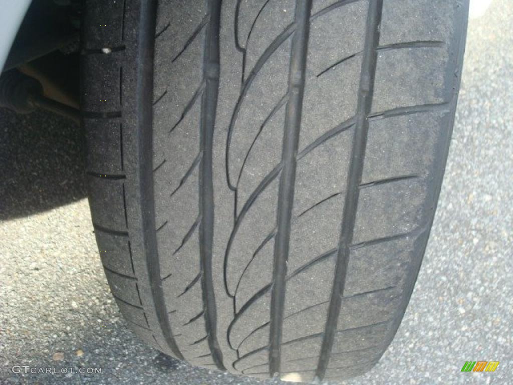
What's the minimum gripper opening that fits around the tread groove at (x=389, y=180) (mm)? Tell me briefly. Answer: Maybe 3 millimetres.
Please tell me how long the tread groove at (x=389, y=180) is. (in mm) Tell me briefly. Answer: 39 millimetres or so.
